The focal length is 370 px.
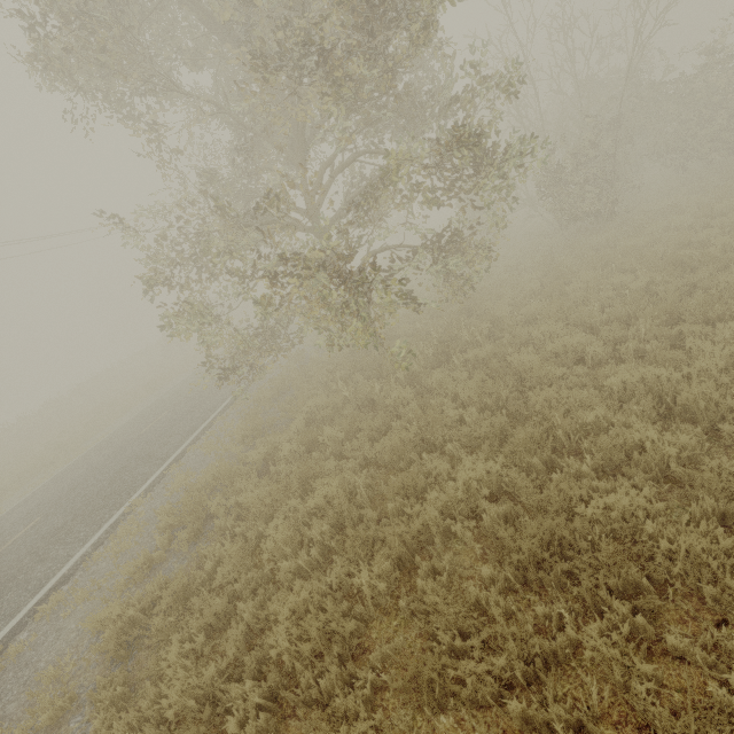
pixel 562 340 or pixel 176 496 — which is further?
pixel 176 496

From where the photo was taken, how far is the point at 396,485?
559 centimetres

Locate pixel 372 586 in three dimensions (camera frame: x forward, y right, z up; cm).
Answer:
(437, 6, -262)

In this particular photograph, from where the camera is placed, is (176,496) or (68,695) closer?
(68,695)

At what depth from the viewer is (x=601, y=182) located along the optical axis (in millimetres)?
14781

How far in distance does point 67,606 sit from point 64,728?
2.83 m

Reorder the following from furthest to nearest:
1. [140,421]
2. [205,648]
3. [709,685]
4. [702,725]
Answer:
[140,421] → [205,648] → [709,685] → [702,725]

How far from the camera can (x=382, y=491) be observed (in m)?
6.42

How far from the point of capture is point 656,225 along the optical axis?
1246 centimetres

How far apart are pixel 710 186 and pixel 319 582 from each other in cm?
1831

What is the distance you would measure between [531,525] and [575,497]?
624mm

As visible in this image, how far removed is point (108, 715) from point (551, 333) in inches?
374

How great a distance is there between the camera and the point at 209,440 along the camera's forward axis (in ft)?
36.2

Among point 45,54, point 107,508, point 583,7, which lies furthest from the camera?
point 583,7

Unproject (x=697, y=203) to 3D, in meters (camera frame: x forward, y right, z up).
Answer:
(12.93, 11.66, 5.76)

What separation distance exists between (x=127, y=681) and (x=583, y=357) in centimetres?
936

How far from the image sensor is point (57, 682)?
5.30 meters

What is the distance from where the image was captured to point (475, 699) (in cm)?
334

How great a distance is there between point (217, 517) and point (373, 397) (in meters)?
4.35

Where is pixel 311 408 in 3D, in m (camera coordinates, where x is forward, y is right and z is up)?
(9.92, -1.50, -1.13)

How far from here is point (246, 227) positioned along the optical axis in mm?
10688

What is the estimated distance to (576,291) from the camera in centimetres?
984

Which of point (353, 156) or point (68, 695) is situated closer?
point (68, 695)
